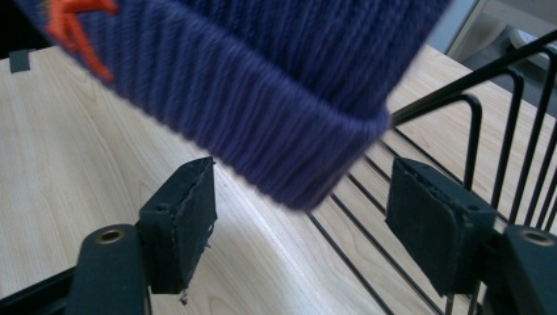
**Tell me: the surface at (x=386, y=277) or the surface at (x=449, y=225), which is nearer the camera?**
The surface at (x=449, y=225).

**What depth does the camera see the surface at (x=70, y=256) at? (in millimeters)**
230 mm.

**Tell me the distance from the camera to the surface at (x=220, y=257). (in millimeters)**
237 mm.

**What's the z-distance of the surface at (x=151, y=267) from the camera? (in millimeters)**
69 mm.

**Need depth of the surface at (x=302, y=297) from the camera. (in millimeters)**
223 mm.

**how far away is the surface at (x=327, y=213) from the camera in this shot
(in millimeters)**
267 mm.

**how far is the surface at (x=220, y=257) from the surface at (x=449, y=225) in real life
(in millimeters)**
202 mm.

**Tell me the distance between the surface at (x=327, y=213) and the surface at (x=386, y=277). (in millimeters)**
72 mm.

